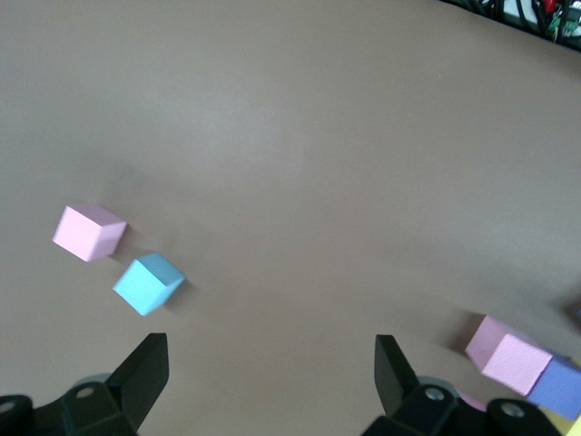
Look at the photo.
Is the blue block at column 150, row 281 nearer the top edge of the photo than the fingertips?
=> Yes.
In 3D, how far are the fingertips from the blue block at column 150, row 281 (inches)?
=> My estimate: 15.2 inches.
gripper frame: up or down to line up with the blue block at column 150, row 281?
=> You'd move down.
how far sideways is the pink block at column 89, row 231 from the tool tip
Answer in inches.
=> Just about 11.2 inches left.
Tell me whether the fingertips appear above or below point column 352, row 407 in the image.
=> In the image, the fingertips are above point column 352, row 407.
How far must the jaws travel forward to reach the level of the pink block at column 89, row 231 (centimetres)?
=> 34.2 centimetres in the pointing direction.
